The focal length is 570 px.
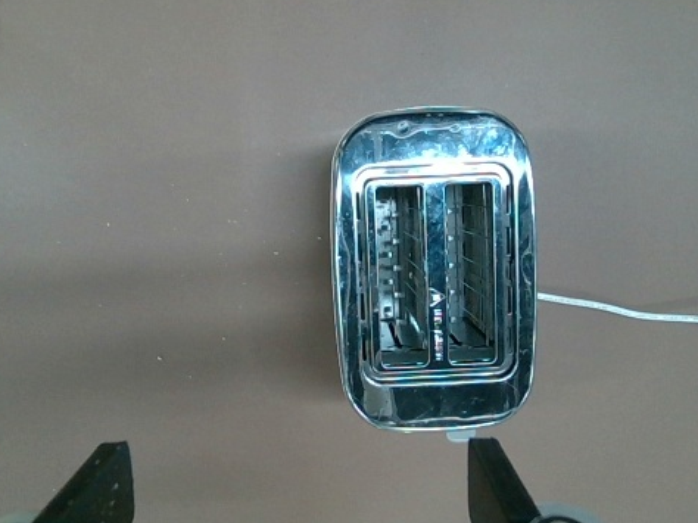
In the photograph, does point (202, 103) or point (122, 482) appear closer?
point (122, 482)

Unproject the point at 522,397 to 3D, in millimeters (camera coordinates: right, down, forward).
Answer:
(134, 105, 446)

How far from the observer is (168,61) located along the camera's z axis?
58.4 centimetres

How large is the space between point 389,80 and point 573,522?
537mm

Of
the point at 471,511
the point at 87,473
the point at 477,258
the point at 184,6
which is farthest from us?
the point at 184,6

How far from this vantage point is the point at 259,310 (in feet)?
2.022

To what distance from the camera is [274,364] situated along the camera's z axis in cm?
62.4

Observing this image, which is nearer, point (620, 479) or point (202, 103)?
point (202, 103)

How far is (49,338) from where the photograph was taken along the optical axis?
0.616 metres

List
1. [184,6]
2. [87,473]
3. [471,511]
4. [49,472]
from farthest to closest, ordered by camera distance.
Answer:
1. [49,472]
2. [184,6]
3. [471,511]
4. [87,473]

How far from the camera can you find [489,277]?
1.507ft

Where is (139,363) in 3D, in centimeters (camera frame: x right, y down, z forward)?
(-23.0, 11.1, 62.1)

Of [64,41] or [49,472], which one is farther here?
[49,472]

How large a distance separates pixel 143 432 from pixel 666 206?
0.618 meters

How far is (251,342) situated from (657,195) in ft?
1.519

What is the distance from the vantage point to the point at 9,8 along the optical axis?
0.574 meters

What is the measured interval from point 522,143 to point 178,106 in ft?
1.175

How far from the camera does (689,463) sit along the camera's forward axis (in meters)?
0.644

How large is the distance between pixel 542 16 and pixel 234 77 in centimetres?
32.6

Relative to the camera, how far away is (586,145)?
1.969 feet

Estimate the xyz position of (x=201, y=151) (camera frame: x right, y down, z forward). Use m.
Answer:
(-0.156, -0.117, 0.595)

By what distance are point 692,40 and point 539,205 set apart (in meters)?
0.232

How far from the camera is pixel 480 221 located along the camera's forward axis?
469mm
